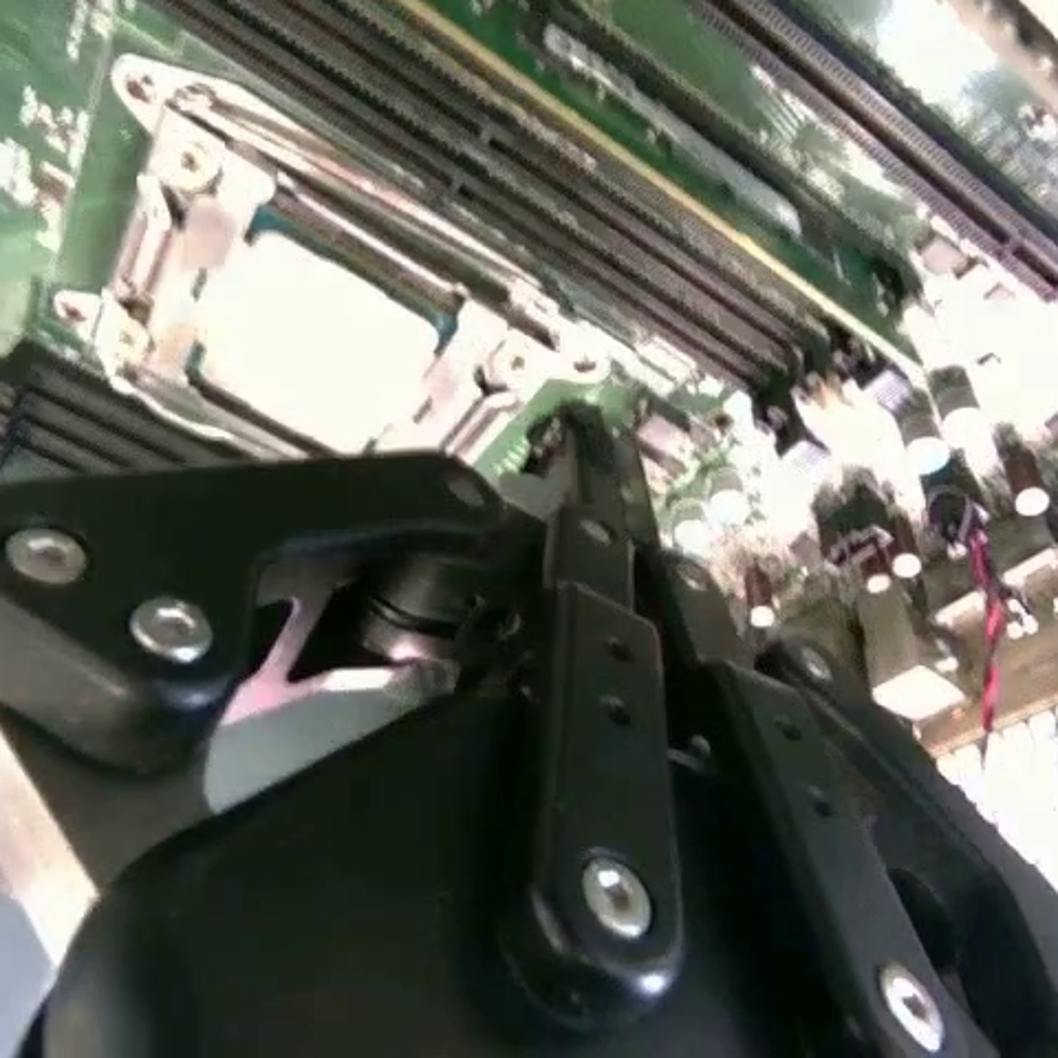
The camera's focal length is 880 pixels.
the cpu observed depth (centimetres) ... 17
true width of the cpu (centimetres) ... 5
